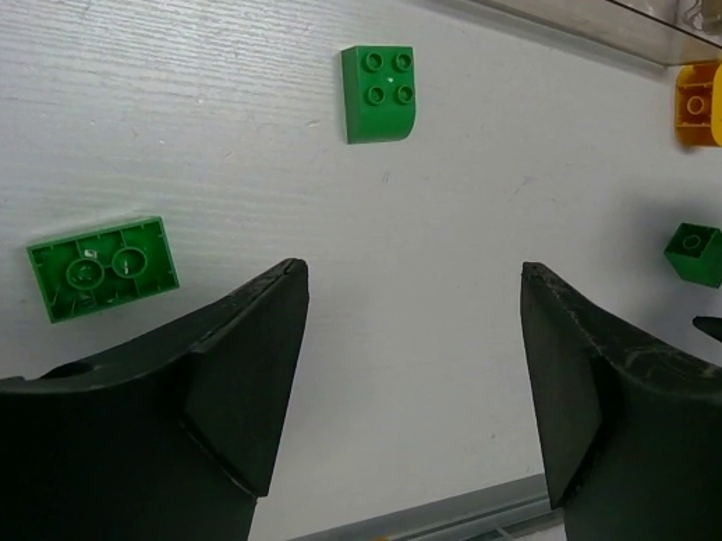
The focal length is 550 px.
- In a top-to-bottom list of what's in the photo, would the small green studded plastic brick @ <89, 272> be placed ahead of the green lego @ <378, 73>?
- no
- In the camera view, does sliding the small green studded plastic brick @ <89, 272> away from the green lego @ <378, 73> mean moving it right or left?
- left
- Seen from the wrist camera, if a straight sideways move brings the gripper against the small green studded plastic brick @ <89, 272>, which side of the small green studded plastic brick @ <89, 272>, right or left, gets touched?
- right
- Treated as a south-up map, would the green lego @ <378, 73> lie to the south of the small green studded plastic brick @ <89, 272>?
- yes
